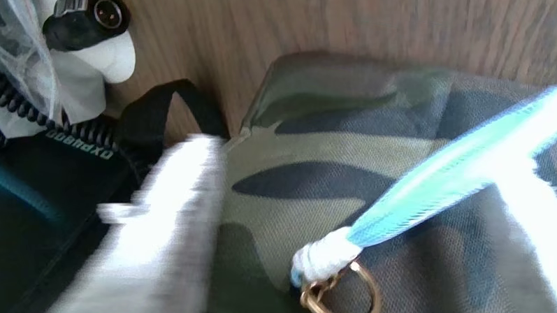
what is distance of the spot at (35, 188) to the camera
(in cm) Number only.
39.2

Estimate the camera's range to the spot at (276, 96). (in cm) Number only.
23.8

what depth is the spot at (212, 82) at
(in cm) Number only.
32.9

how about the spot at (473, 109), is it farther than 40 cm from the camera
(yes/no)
No.

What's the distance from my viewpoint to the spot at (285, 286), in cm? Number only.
15.4

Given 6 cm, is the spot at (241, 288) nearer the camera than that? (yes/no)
No.

